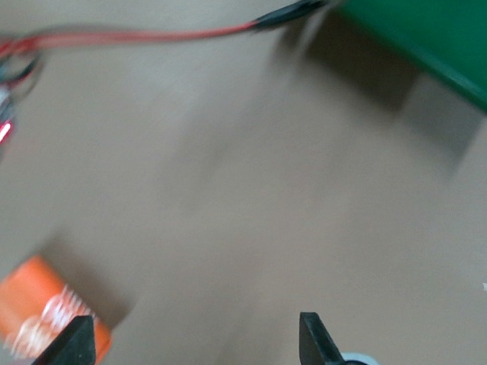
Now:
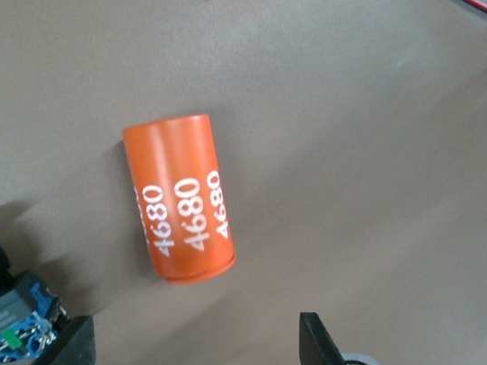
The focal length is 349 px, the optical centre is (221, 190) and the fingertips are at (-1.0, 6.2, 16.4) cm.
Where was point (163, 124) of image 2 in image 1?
out of view
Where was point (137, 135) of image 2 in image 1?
out of view
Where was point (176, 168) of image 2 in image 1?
[22, 311]
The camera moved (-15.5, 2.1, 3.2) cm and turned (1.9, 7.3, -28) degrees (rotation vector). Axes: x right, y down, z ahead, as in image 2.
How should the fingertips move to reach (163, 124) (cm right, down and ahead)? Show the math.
In image 1: out of view, so can't triangulate
Depth by eye ~ 16.4 cm
Right of the camera = (x - centre x) * depth / focal length = (163 - 221) * 16.4 / 349 = -2.7 cm
Down from the camera = (y - centre y) * depth / focal length = (124 - 190) * 16.4 / 349 = -3.1 cm
Offset = (right, down, depth) - fingertips = (-2.7, -3.1, 16.4) - (-1.0, 6.2, 16.4) = (-1.7, -9.3, 0.0) cm
Between the fingers? no
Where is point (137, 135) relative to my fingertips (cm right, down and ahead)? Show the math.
In image 1: out of view, so can't triangulate
Depth by eye ~ 16.5 cm
Right of the camera = (x - centre x) * depth / focal length = (137 - 221) * 16.5 / 349 = -4.0 cm
Down from the camera = (y - centre y) * depth / focal length = (135 - 190) * 16.5 / 349 = -2.6 cm
Offset = (right, down, depth) - fingertips = (-4.0, -2.6, 16.5) - (-1.0, 6.2, 16.4) = (-3.0, -8.8, 0.1) cm
Between the fingers? no
